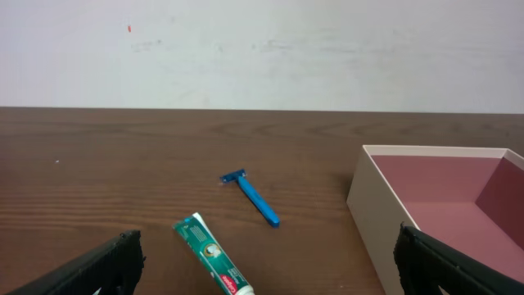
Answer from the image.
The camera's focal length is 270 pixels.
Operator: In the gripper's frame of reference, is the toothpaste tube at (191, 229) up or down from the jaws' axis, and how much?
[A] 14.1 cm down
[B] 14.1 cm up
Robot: A
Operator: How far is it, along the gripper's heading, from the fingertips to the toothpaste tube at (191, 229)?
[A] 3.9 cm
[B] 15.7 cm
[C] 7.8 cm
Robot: B
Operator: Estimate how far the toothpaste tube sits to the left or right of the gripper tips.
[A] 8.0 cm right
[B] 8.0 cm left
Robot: B
